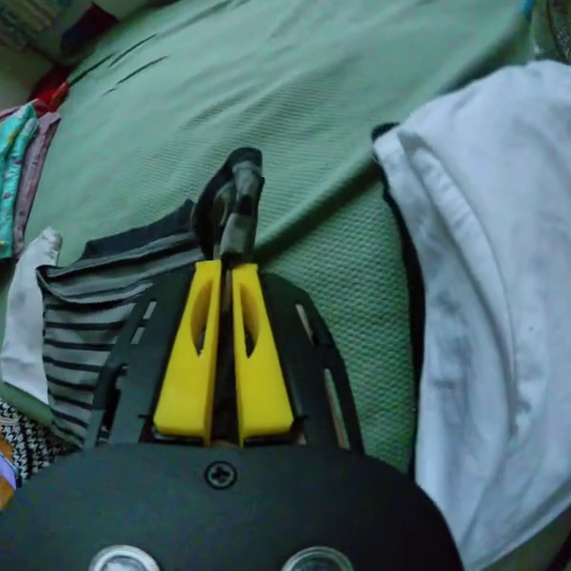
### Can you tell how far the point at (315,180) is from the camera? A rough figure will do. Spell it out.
twelve inches

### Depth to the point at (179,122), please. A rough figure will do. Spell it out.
fifteen inches

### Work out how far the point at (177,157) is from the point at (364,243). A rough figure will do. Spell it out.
twelve inches

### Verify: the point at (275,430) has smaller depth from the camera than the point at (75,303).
yes

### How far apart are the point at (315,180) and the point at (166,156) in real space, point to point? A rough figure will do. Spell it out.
ten inches

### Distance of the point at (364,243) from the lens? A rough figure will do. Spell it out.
eleven inches

